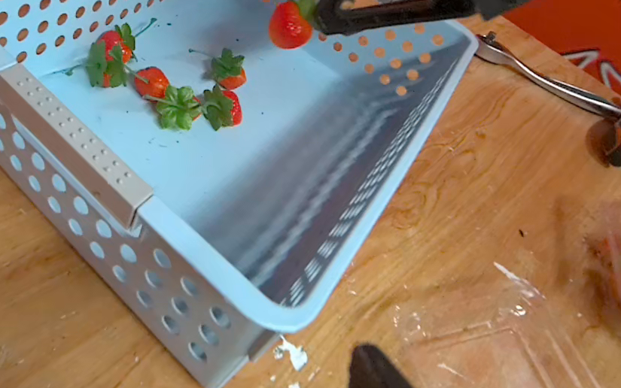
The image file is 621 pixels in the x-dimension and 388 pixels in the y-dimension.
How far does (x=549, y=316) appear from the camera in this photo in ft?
1.212

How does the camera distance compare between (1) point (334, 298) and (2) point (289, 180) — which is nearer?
(1) point (334, 298)

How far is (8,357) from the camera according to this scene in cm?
20.0

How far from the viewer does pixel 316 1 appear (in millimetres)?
299

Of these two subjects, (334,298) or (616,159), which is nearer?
(334,298)

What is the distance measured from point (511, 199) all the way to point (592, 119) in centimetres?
20.5

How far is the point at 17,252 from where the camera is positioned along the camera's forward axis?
0.735ft

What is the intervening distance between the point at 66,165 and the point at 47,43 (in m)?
0.131

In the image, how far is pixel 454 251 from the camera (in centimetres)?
36.9

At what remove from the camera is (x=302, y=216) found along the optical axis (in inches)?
12.66

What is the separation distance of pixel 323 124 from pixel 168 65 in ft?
0.395

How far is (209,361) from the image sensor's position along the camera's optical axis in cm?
21.8

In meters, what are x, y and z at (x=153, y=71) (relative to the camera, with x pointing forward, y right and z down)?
(0.307, -0.099, -0.072)

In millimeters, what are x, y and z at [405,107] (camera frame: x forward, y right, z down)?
(423, 70, -65)

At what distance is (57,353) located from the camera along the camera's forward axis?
0.693 ft

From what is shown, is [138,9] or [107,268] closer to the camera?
[107,268]

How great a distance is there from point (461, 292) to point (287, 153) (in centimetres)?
12.4

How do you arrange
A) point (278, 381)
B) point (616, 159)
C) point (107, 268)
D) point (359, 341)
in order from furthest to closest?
point (616, 159) → point (359, 341) → point (278, 381) → point (107, 268)

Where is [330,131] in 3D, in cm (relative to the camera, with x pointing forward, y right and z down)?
(38.5, 1.3, -4.3)

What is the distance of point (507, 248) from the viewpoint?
0.393m

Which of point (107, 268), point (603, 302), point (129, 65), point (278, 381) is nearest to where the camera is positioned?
point (107, 268)

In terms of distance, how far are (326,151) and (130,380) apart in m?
0.199

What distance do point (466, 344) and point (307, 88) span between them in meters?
0.187
